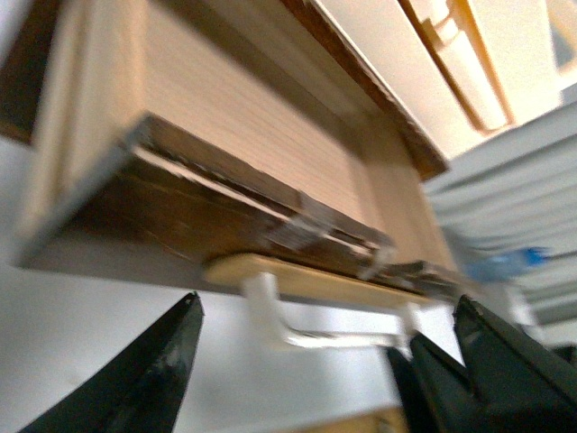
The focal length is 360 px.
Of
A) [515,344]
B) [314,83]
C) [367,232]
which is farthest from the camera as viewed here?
[314,83]

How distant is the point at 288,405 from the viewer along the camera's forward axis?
0.365 metres

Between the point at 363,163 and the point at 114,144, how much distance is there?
0.355 m

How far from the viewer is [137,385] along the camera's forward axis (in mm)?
67

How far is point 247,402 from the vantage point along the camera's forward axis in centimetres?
32.8

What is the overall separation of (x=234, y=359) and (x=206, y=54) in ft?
0.862

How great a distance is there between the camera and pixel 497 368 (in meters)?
0.082

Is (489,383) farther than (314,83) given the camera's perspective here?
No

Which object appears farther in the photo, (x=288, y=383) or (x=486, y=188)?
(x=486, y=188)

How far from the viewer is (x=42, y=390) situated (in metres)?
0.216

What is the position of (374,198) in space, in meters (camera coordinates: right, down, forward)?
(0.095, -0.025, 0.396)

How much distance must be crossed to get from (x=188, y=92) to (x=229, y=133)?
39mm

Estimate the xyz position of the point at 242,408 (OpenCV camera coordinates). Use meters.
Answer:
(-0.041, 0.167, 0.321)

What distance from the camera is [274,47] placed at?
0.319 meters

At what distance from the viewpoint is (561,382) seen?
0.223 ft

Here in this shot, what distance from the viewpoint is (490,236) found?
1122 millimetres

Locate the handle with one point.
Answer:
[316, 339]

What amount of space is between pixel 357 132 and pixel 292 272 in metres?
0.309
